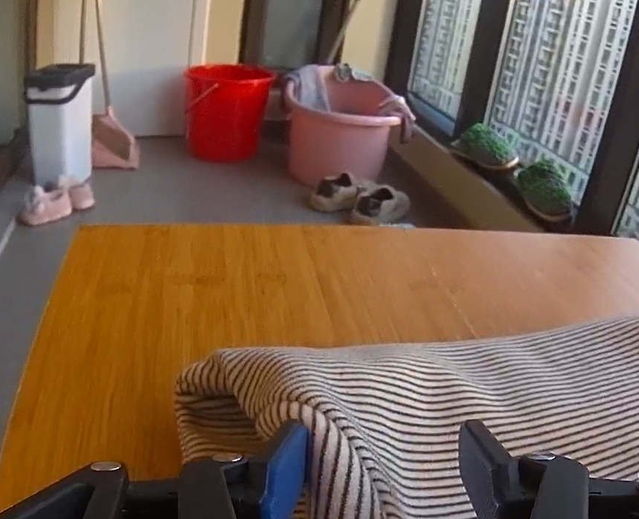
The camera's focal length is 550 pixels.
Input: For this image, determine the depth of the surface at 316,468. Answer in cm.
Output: 13.1 cm.
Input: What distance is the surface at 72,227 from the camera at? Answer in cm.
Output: 145.9 cm.
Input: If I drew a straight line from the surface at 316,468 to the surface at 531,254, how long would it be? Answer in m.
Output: 0.369 m.
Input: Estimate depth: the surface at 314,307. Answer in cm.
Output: 34.4 cm.
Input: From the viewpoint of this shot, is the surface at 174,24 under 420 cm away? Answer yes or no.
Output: Yes.
